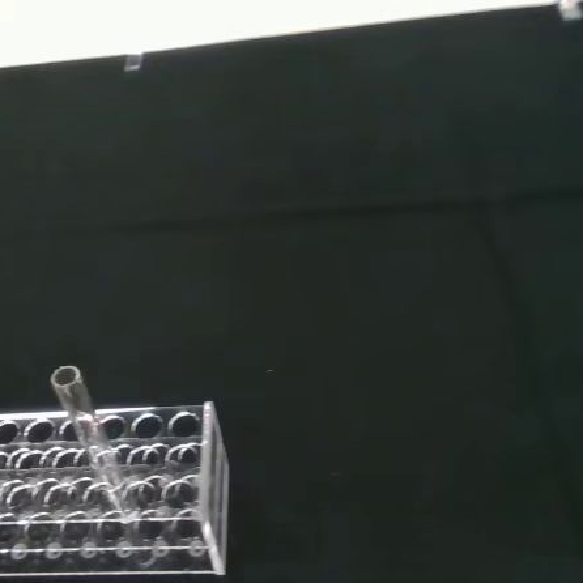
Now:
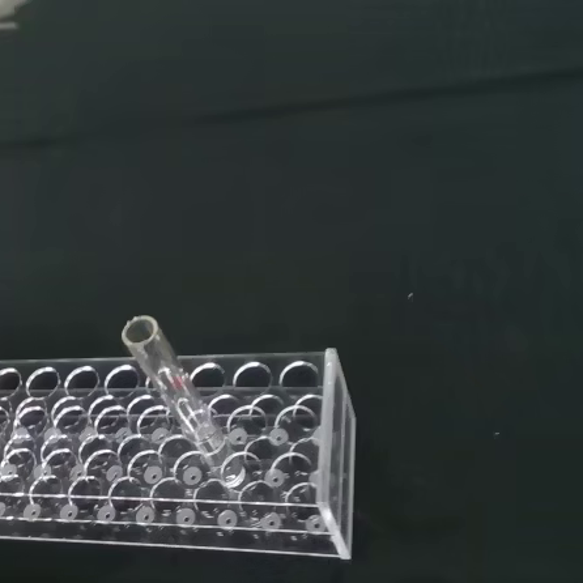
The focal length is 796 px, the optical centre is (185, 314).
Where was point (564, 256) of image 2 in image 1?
[382, 341]
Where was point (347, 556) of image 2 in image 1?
[221, 572]
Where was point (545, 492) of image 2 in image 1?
[370, 514]
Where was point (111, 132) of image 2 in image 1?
[21, 237]
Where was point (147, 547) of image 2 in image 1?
[55, 575]
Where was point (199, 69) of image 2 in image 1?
[97, 190]
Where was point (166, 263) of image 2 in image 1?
[71, 344]
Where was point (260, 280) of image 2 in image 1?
[151, 358]
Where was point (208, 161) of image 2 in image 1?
[106, 263]
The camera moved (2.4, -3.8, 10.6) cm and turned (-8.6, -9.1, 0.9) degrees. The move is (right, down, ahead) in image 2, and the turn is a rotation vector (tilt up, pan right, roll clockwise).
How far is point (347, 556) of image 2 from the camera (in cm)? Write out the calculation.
Match in image 1: (221, 572)
Lens distortion: small
Corrected for the turn = (221, 572) rotated by (8.6, 9.1, -0.9) degrees = (349, 447)
Shift in y = 447 - 556 = -109 px
Pixels from centre = 447 - 314 = 133 px
Depth = (focal length × move down - pixels from centre × move ahead) / shift = (796 × (-3.8) - 133 × 10.6) / (-109) = (-3024.8 - 1409.8) / (-109) = -4434.6 / (-109) = 40.7 cm
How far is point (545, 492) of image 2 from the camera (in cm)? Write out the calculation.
Match in image 1: (370, 514)
Lens distortion: small
Corrected for the turn = (370, 514) rotated by (8.6, 9.1, -0.9) degrees = (505, 393)
Shift in y = 393 - 492 = -99 px
Pixels from centre = 393 - 314 = 79 px
Depth = (focal length × move down - pixels from centre × move ahead) / shift = (796 × (-3.8) - 79 × 10.6) / (-99) = (-3024.8 - 837.4) / (-99) = -3862.2 / (-99) = 39.0 cm
